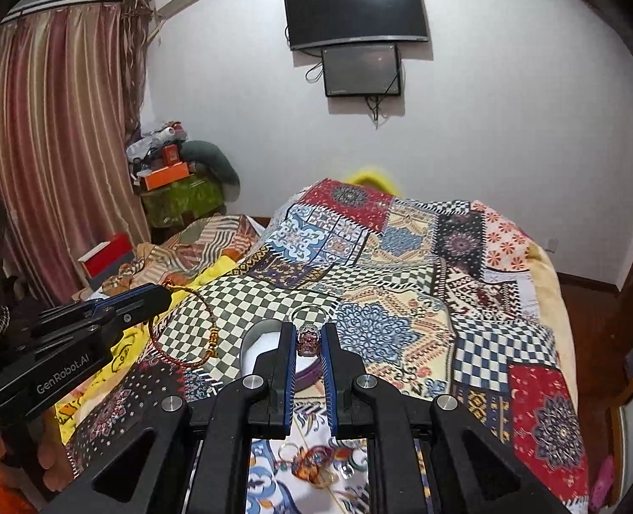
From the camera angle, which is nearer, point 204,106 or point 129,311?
point 129,311

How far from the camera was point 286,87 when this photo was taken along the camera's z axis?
1281mm

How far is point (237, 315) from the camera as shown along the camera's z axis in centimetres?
36.3

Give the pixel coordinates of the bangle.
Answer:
[185, 325]

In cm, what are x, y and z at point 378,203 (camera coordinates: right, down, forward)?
(18.2, -15.9, 74.6)

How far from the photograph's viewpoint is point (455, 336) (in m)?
0.281

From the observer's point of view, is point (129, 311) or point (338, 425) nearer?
point (338, 425)

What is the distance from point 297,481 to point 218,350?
205 mm

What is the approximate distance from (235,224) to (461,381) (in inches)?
40.89

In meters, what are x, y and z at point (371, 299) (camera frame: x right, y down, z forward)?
(0.083, 0.063, 0.382)

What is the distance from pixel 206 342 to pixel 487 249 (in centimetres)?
64.8

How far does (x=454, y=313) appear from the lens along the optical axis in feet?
1.204

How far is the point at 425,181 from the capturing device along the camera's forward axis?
1309mm

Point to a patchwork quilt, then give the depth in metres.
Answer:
(396, 283), 0.420 metres

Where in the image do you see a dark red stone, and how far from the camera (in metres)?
(308,341), 0.127 metres

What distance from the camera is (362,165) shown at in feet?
4.581

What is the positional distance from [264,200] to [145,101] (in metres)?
1.429

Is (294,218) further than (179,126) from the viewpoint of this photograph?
No

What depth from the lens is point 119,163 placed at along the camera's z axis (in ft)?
4.443

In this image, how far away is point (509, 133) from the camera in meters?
0.969
